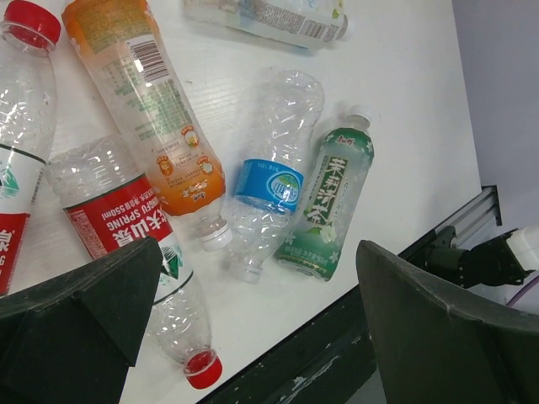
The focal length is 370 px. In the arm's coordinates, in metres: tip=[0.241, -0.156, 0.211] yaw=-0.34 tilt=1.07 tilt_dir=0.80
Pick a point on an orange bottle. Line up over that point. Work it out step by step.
Orange bottle: at (110, 25)
Going straight down, the gripper lands at: (117, 231)
Error right in the image: about -0.025 m
Error up in the image: about 0.148 m
Image right, in the arm's axes = (cos(yaw), sin(yaw)) = (cos(-0.34), sin(-0.34)) = (0.943, -0.333)
Image up, in the arm's axes = (-sin(yaw), cos(yaw)) = (0.333, 0.943)
Move = error right * image right + error up * image up = -0.025 * (0.943, -0.333) + 0.148 * (0.333, 0.943) = (0.026, 0.148) m
Target = tip + move = (0.241, -0.156) + (0.026, 0.148) = (0.267, -0.008) m
Distance to move = sqrt(0.026^2 + 0.148^2) = 0.150 m
Lined up already (within 0.02 m)? 0.150 >= 0.02, so no
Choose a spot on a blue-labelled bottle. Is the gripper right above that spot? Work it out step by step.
Blue-labelled bottle: at (269, 185)
Going straight down, the gripper lands at: (117, 231)
Error right in the image: about 0.124 m
Error up in the image: about 0.044 m
Image right, in the arm's axes = (cos(yaw), sin(yaw)) = (cos(-0.34), sin(-0.34)) = (0.943, -0.333)
Image up, in the arm's axes = (-sin(yaw), cos(yaw)) = (0.333, 0.943)
Move = error right * image right + error up * image up = 0.124 * (0.943, -0.333) + 0.044 * (0.333, 0.943) = (0.132, 0.000) m
Target = tip + move = (0.241, -0.156) + (0.132, 0.000) = (0.373, -0.156) m
Distance to move = sqrt(0.132^2 + 0.000^2) = 0.132 m
Lined up (within 0.02 m)? 0.132 >= 0.02, so no
